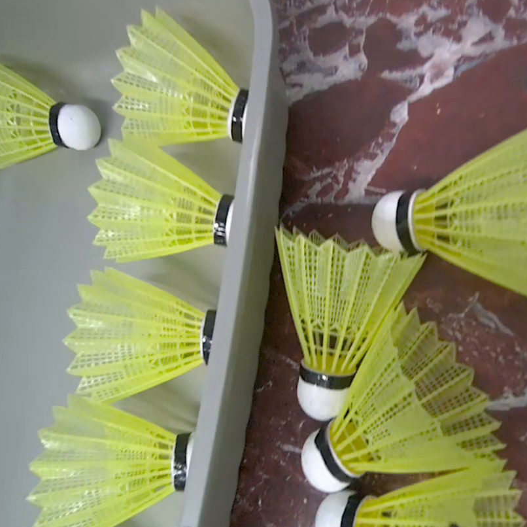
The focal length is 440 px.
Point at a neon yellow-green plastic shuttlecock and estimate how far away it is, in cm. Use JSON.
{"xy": [180, 103], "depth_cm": 22.6}
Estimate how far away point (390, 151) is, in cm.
22.7
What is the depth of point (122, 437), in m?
0.205
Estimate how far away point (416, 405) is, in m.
0.148
